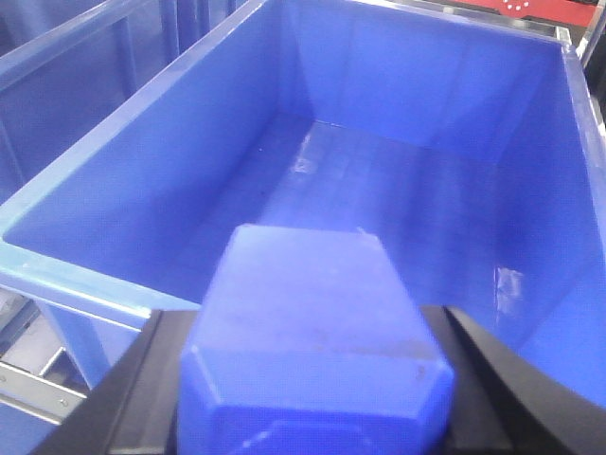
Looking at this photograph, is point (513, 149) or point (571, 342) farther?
point (513, 149)

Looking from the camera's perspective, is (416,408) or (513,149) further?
(513,149)

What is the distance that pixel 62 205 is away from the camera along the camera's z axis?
28.9cm

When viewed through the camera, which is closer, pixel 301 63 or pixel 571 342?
pixel 571 342

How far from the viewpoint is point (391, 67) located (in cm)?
56.7

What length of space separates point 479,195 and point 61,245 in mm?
443

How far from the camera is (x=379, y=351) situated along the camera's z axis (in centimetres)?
7.0

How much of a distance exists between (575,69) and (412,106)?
178 mm

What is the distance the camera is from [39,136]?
16.97 inches

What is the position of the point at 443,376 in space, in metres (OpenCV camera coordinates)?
(0.020, 0.024, 0.068)

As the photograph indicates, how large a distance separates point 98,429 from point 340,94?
1.881 ft

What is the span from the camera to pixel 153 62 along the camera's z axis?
0.57 meters

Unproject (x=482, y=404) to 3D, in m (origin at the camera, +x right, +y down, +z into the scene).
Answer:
(0.031, 0.033, 0.081)

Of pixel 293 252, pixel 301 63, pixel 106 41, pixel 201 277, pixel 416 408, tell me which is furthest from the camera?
pixel 301 63

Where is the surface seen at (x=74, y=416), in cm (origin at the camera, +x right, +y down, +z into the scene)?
(-3.5, 3.1, 7.2)

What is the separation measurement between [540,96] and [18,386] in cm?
56.5

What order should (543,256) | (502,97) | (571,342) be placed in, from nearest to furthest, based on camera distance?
(571,342) < (543,256) < (502,97)

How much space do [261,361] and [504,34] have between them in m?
0.54

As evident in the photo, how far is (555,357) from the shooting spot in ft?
1.01

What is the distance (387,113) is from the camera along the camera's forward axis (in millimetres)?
602

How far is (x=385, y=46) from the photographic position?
55.6 cm

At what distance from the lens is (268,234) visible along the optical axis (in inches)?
4.49

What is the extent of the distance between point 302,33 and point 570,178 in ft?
1.15
